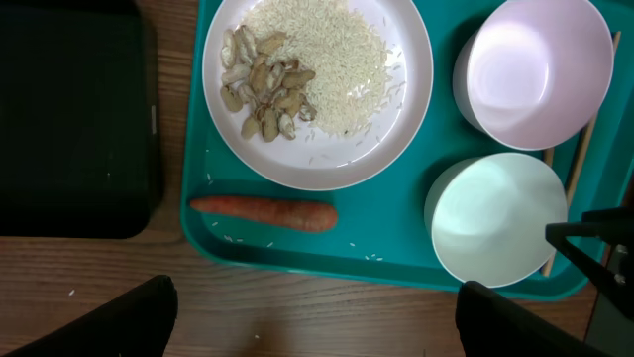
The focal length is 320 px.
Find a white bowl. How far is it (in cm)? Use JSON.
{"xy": [496, 197], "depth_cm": 31.1}
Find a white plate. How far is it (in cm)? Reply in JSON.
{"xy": [324, 164], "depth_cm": 29.0}
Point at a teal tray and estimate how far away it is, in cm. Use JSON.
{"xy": [379, 204], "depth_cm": 30.6}
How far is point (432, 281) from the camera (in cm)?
31.9
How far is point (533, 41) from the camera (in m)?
0.28
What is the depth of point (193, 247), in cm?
30.3
